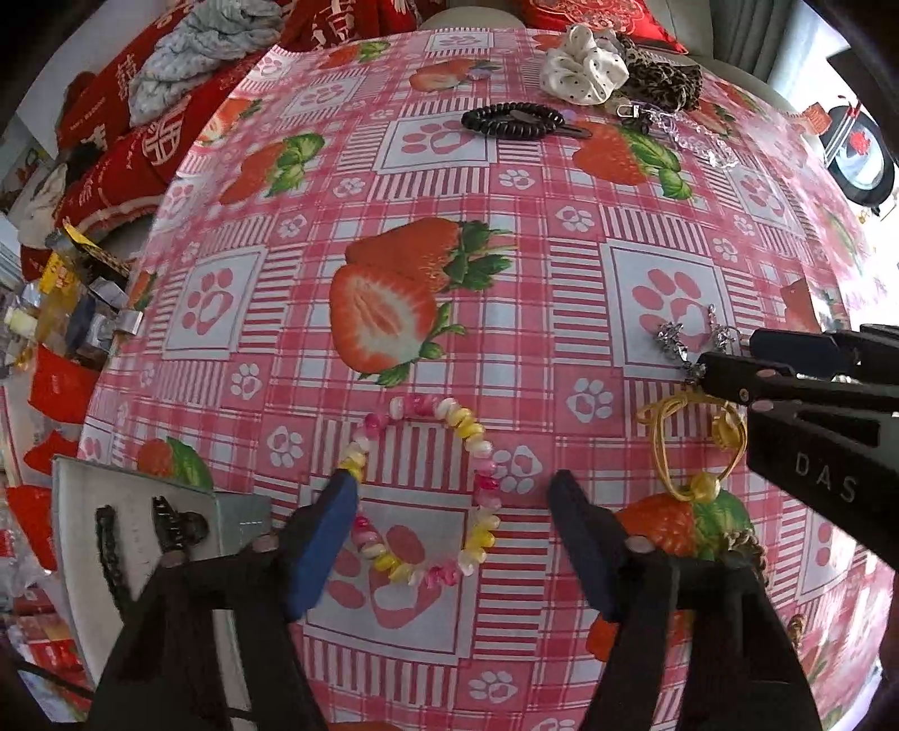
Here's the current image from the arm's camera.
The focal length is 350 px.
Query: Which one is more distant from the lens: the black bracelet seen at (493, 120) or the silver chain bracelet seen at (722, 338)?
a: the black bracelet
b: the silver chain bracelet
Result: a
